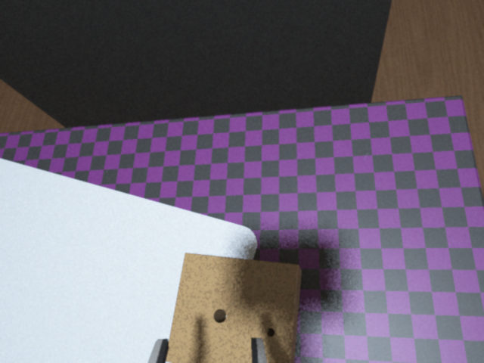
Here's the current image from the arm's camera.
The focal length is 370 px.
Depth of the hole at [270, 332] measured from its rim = 0.7 centimeters
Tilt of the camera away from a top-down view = 24 deg
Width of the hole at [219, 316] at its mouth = 0.7 centimeters
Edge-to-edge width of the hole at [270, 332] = 0.4 centimeters
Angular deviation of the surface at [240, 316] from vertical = 90 deg
